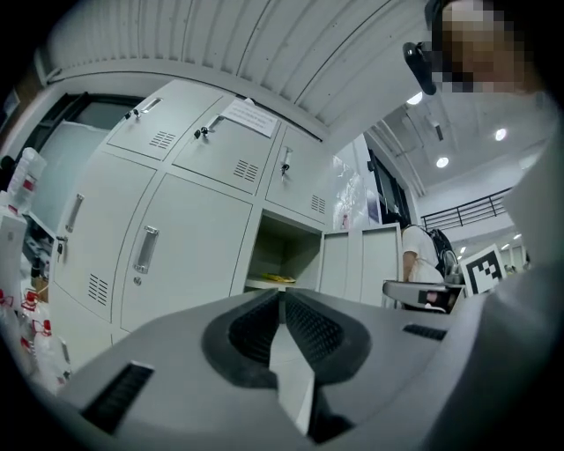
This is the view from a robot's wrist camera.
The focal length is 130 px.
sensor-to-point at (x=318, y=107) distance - 1.22 metres
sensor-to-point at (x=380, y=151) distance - 3.27 metres
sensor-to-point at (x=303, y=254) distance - 0.64 metres
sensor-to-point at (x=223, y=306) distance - 0.07 metres
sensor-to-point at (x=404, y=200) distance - 4.20 metres
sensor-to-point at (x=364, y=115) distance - 0.98 metres
